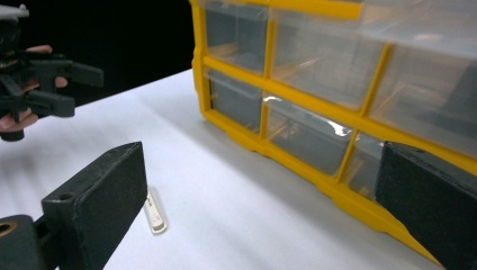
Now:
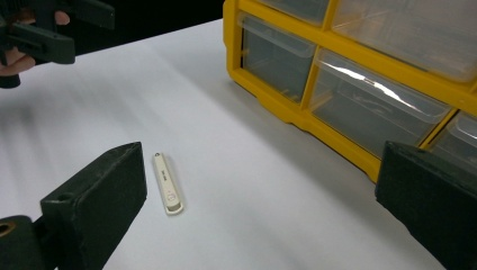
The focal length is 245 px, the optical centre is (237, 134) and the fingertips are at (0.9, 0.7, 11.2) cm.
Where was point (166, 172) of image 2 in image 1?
[151, 199]
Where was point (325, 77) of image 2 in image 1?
[273, 113]
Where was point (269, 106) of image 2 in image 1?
[236, 138]
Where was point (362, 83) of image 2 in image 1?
[298, 116]
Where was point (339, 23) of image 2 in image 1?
[275, 72]
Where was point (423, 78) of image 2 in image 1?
[333, 109]
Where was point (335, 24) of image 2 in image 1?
[272, 73]
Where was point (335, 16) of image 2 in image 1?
[272, 68]
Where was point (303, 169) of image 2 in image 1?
[265, 187]
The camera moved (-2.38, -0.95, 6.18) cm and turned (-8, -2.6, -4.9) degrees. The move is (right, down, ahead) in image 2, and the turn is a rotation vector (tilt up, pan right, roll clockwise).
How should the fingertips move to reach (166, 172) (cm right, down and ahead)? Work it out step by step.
Same point in image 1: (151, 199)
Lens distortion: small
Corrected for the turn = (151, 199) rotated by (8, 2.6, 4.9) degrees = (162, 156)
Disparity in y = 156 − 172 = -16 px
Pixels from centre = 156 − 134 = 22 px
Depth = (focal length × move down − pixels from centre × move ahead) ÷ disparity = (245 × (-0.95) − 22 × 6.18) ÷ (-16) = (-232.75 − 135.96) ÷ (-16) = -368.71 ÷ (-16) = 23.0 cm
Right of the camera = (x − centre x) × depth ÷ focal length = (166 − 237) × 23.0 ÷ 245 = -6.7 cm
Down from the camera = (y − centre y) × depth ÷ focal length = (172 − 134) × 23.0 ÷ 245 = 3.6 cm
Offset = (right, down, depth) − fingertips = (-6.7, 3.6, 23.0) − (0.9, 0.7, 11.2) = (-7.6, 2.9, 11.8) cm
If I closed now, would that point be between the fingertips? no
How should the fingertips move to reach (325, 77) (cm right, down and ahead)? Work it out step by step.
Same point in image 1: (273, 113)
Lens distortion: small
Corrected for the turn = (273, 113) rotated by (8, 2.6, 4.9) degrees = (289, 81)
Disparity in x = 289 − 325 = -36 px
Pixels from centre = 289 − 237 = 52 px
Depth = (focal length × move right − pixels from centre × move ahead) ÷ disparity = (245 × (-2.38) − 52 × 6.18) ÷ (-36) = (-583.1 − 321.36) ÷ (-36) = -904.46 ÷ (-36) = 25.1 cm
Right of the camera = (x − centre x) × depth ÷ focal length = (325 − 237) × 25.1 ÷ 245 = 9.0 cm
Down from the camera = (y − centre y) × depth ÷ focal length = (77 − 134) × 25.1 ÷ 245 = -5.8 cm
Offset = (right, down, depth) − fingertips = (9.0, -5.8, 25.1) − (0.9, 0.7, 11.2) = (8.1, -6.5, 13.9) cm
If I closed now, would that point be between the fingertips? no
